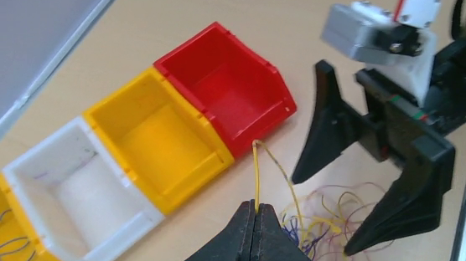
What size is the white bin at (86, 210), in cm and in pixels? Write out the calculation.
Physical span ≈ 18.3 cm
Opposite edges: (35, 146), (121, 252)
Span in the image = √((121 − 35)² + (252 − 146)²) = 136 px
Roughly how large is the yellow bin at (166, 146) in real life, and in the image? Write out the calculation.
Physical span ≈ 18.1 cm
Opposite edges: (121, 88), (199, 189)
Span in the image = √((199 − 121)² + (189 − 88)²) = 128 px
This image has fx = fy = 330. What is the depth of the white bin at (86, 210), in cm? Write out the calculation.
Depth = focal length × physical span / span in the image = 330 × 18.3 / 136 = 44.4 cm
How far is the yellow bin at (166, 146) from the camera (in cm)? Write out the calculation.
Depth = focal length × physical span / span in the image = 330 × 18.1 / 128 = 46.7 cm
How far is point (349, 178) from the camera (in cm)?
46.6
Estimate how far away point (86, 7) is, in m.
0.639
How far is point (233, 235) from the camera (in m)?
0.103
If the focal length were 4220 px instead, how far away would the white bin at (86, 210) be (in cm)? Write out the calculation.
Depth = focal length × physical span / span in the image = 4220 × 18.3 / 136 = 567.8 cm
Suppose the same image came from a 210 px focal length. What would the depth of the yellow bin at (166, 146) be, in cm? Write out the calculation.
Depth = focal length × physical span / span in the image = 210 × 18.1 / 128 = 29.7 cm
